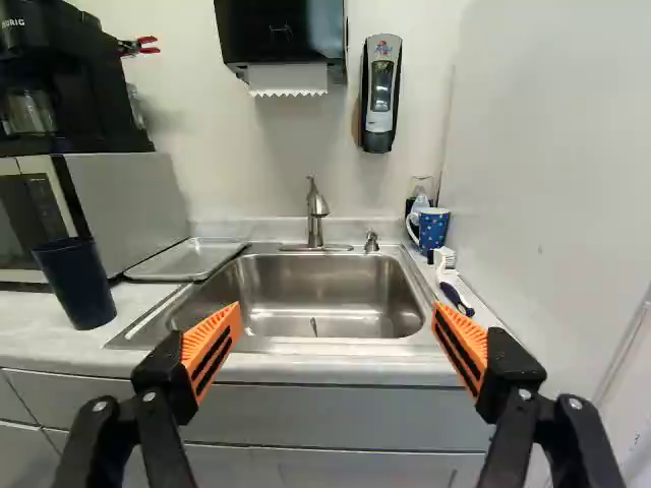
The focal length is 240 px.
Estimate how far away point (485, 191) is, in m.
0.54
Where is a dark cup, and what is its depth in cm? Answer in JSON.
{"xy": [68, 261], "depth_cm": 41.5}
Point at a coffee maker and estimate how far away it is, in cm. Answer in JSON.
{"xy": [64, 94], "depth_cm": 55.1}
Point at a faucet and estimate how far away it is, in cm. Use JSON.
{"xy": [317, 205], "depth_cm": 64.8}
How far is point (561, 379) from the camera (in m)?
0.33
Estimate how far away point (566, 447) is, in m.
0.10
